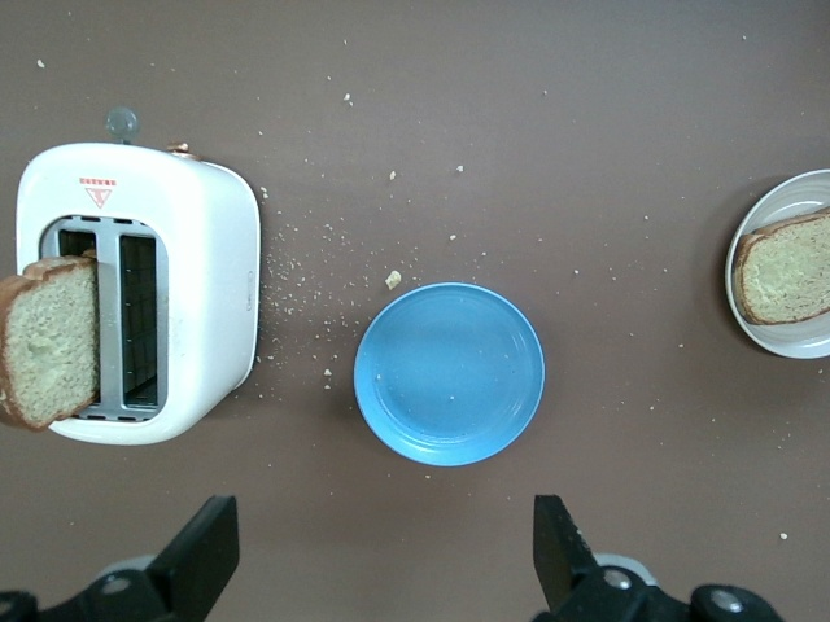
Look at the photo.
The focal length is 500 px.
[INFO] camera depth of the toaster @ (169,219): 13.7 in
[INFO] gripper tip distance to the toasted slice @ (49,303): 11.2 in
[INFO] lateral and vertical end effector move to the toaster: 6.5 in to the left / 4.5 in up
[INFO] the blue plate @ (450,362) offset from the gripper tips along pointing direction: 14.7 in
[INFO] hand lateral shift for the blue plate: 1.7 in to the right
